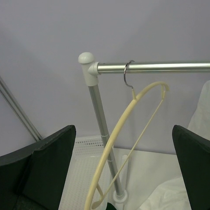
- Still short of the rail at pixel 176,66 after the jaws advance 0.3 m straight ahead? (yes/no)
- No
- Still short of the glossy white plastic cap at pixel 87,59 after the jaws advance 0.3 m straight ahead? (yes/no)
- No
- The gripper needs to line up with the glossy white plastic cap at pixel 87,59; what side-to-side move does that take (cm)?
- Left: 6.5 cm
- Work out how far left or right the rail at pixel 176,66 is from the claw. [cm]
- Right: 8.4 cm
